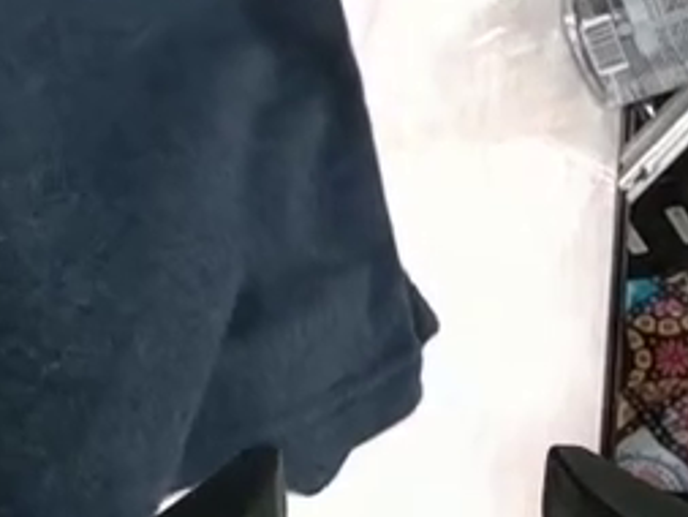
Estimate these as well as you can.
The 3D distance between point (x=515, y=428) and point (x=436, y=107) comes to 14 centimeters.
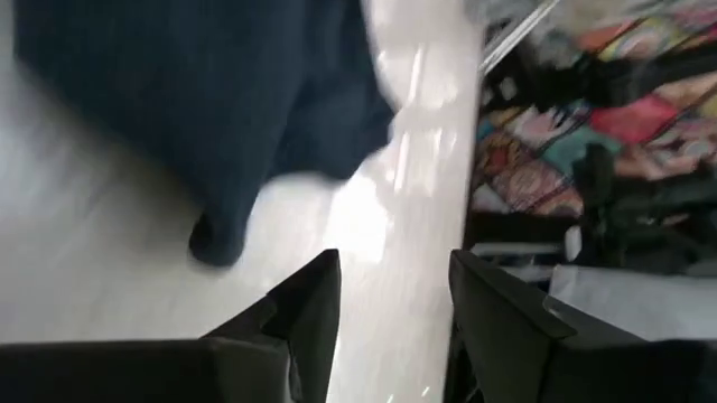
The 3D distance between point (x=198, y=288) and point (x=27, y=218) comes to 6 centimeters.
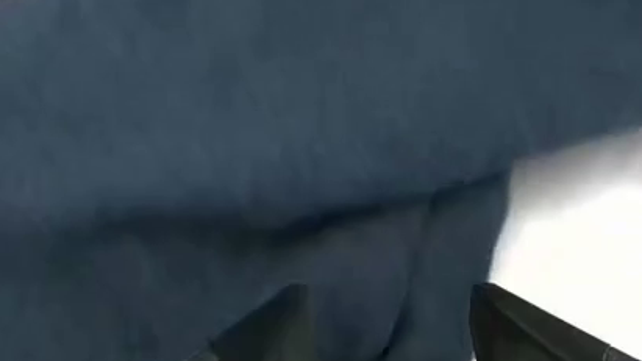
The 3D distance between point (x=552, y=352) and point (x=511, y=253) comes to 9 centimeters.
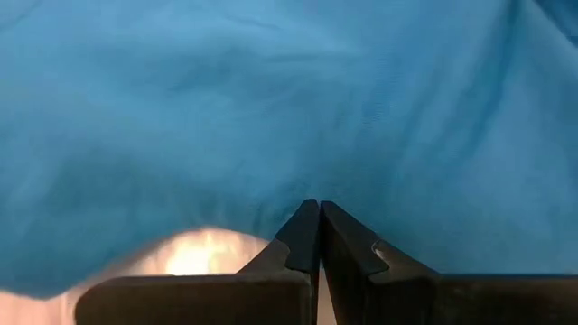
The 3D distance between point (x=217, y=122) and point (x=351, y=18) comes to 8 centimeters.
